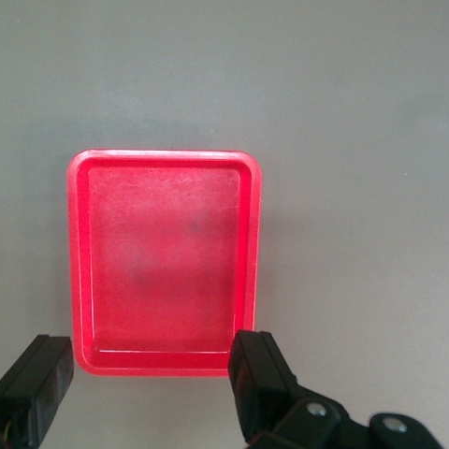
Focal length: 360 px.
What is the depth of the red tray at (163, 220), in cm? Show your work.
Actual span: about 32.8 cm
Edges: (164, 151), (164, 374)
Span in the image = 374 - 151 = 223 px
Depth = focal length * actual span / span in the image = 360 * 32.8 / 223 = 53.0 cm
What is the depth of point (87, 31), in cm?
48.7
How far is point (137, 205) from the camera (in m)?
0.525
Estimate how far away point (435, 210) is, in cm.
52.7
